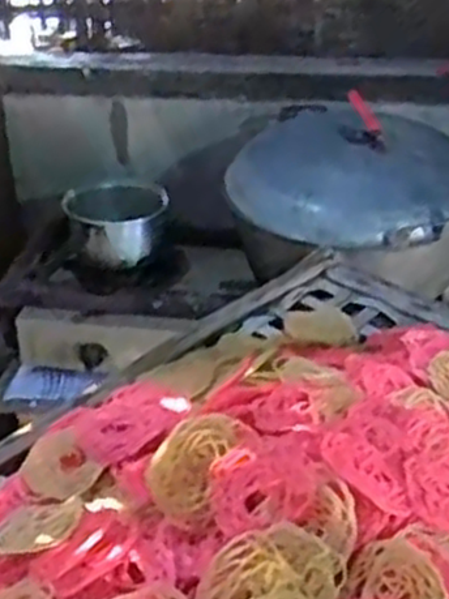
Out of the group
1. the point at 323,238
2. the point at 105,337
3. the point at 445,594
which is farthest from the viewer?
the point at 105,337

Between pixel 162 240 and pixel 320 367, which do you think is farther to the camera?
pixel 162 240

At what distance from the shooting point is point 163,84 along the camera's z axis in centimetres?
171.2

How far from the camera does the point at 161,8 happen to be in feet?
5.869

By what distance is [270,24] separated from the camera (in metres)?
1.853

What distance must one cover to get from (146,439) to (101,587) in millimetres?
149

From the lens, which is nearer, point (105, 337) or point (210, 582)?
point (210, 582)

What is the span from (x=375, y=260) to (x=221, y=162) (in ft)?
1.564

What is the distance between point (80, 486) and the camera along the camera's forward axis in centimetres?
68.4

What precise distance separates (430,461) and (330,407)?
0.282 ft

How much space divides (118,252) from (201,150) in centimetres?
30.0

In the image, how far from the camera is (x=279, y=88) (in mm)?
1632

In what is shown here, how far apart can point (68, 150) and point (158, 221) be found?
440mm

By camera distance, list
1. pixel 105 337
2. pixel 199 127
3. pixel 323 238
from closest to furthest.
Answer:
1. pixel 323 238
2. pixel 105 337
3. pixel 199 127

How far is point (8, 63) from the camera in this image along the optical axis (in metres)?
1.883

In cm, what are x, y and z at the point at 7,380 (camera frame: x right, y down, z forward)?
(-37.0, 13.7, 160.2)

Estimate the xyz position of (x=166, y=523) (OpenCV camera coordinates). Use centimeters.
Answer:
(-3.7, 14.5, 60.5)

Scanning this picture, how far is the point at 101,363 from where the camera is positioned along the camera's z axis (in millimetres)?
1563

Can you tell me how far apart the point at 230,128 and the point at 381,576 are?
1269 mm

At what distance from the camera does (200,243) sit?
1815mm

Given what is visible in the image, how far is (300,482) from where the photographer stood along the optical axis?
0.572m

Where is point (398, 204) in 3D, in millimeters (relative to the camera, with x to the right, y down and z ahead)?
(257, -141, 1340)

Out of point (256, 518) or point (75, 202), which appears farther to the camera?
point (75, 202)
